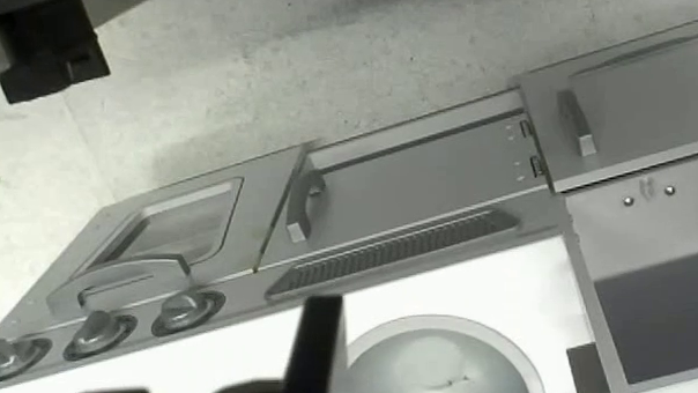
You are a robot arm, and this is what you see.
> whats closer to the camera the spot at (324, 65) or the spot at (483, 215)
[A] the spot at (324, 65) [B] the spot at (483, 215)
[B]
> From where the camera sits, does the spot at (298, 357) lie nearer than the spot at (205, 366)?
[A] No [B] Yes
[B]
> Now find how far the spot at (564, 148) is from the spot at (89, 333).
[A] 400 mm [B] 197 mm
[A]
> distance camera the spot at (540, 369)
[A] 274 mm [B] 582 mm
[B]
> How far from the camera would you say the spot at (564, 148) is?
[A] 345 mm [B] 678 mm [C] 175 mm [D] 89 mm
[B]
